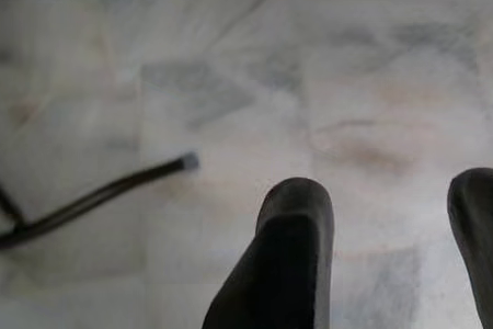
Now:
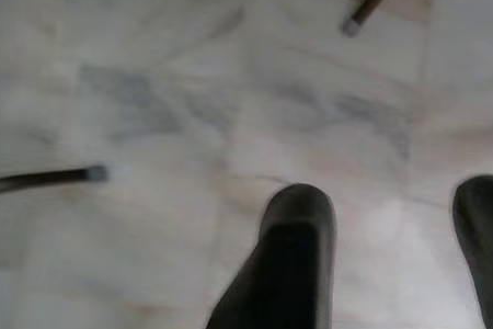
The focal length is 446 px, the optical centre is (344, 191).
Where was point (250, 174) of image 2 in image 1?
[332, 124]
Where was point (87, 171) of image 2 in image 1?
[181, 159]
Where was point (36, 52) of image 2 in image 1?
[93, 67]
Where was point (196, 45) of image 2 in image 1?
[241, 18]
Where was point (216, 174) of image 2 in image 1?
[300, 132]
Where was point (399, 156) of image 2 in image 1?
[470, 69]
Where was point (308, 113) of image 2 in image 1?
[369, 52]
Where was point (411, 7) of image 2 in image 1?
out of view
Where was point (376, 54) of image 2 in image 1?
out of view
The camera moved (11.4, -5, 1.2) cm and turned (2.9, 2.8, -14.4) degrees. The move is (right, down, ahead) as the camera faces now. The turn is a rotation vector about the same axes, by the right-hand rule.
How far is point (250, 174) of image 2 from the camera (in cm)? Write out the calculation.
Match in image 1: (332, 124)
Lens distortion: small
With the camera's turn undone = (332, 124) rotated by (-2.9, -2.8, 14.4) degrees = (325, 143)
Parallax in x = 325 − 250 = 75 px
Pixels from centre = 325 − 344 = -19 px
Depth = (focal length × move right − pixels from centre × move ahead) ÷ parallax = (446 × 11.4 − (-19) × 1.2) ÷ 75 = (5084.4 − (-22.8)) ÷ 75 = 5107.2 ÷ 75 = 68.1 cm
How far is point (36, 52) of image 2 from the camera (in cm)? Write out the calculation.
Match in image 1: (93, 67)
Lens distortion: small
With the camera's turn undone = (93, 67) rotated by (-2.9, -2.8, 14.4) degrees = (105, 26)
Parallax in x = 105 − 36 = 69 px
Pixels from centre = 105 − 344 = -239 px
Depth = (focal length × move right − pixels from centre × move ahead) ÷ parallax = (446 × 11.4 − (-239) × 1.2) ÷ 69 = (5084.4 − (-286.8)) ÷ 69 = 5371.2 ÷ 69 = 77.8 cm
